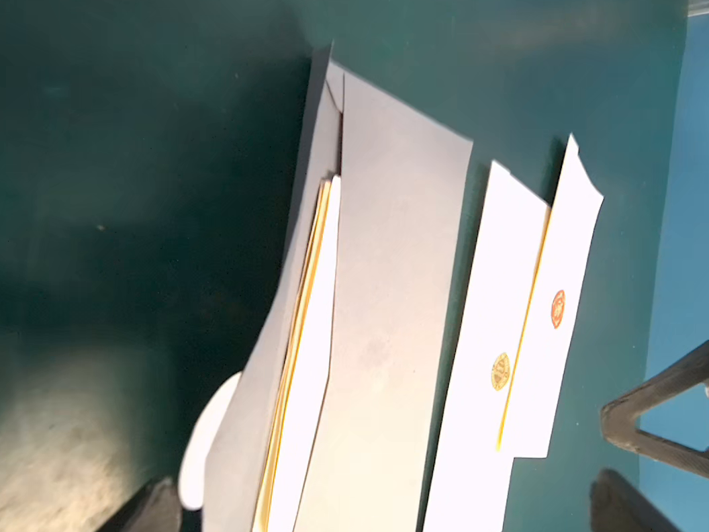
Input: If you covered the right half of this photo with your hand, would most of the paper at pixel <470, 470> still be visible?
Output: no
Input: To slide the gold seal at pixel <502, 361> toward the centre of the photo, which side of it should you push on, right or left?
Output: right
